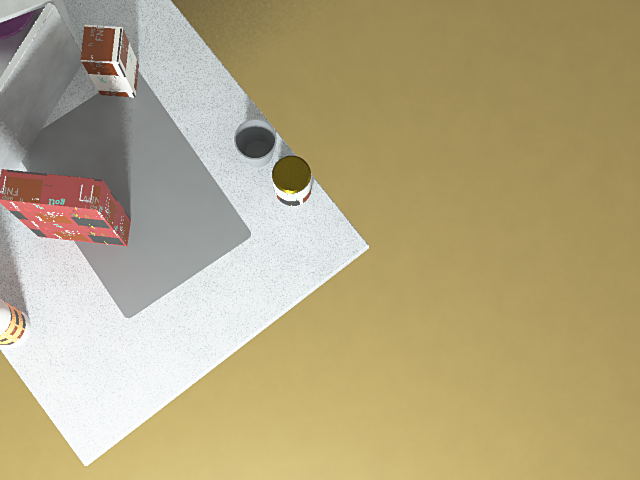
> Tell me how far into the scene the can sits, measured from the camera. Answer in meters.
2.26 m.
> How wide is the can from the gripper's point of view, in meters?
0.07 m.
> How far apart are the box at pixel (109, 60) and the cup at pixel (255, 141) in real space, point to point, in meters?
0.34 m.
